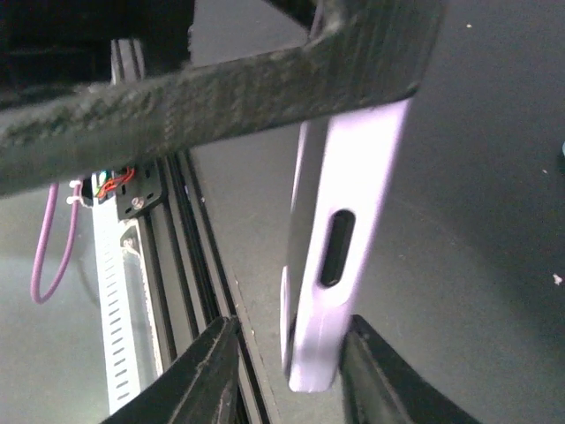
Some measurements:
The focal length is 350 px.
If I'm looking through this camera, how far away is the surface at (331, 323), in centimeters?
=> The depth is 7.6 centimeters.
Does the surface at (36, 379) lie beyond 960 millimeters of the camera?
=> no
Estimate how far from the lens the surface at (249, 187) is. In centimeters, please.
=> The surface at (249, 187) sits about 36.5 centimeters away.
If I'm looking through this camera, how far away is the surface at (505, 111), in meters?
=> 0.280 meters or so.
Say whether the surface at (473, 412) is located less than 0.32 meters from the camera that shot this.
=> yes
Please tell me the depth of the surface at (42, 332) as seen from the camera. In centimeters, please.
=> About 41.9 centimeters from the camera.
